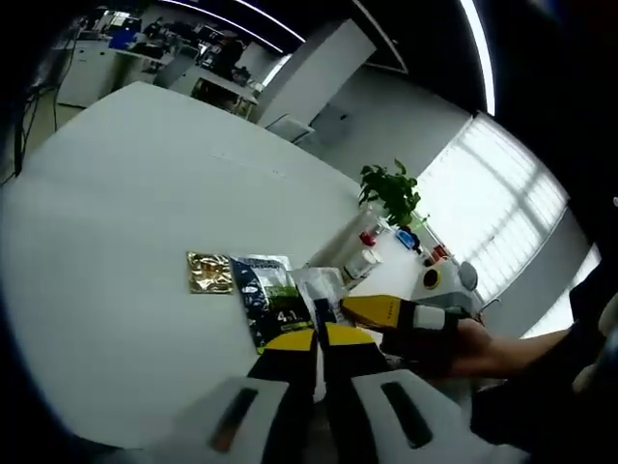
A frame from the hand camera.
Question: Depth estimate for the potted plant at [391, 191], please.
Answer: 963 millimeters

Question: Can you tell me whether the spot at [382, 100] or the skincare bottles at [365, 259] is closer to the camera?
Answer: the skincare bottles at [365, 259]

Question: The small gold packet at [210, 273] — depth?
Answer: 250 millimeters

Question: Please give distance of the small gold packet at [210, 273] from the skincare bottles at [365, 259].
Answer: 230 millimeters

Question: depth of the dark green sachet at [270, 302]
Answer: 279 millimeters

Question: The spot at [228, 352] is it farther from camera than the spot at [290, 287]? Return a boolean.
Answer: false

